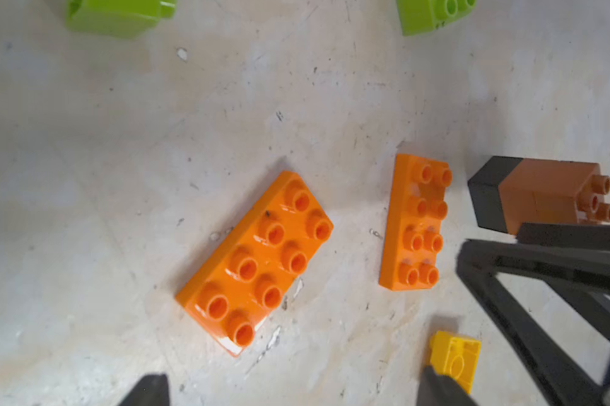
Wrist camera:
From the viewpoint of this photo, the orange brick at 229,297 is 15.5 centimetres away.
The longest visible dimension of the orange brick at 229,297 is 6.1 centimetres.
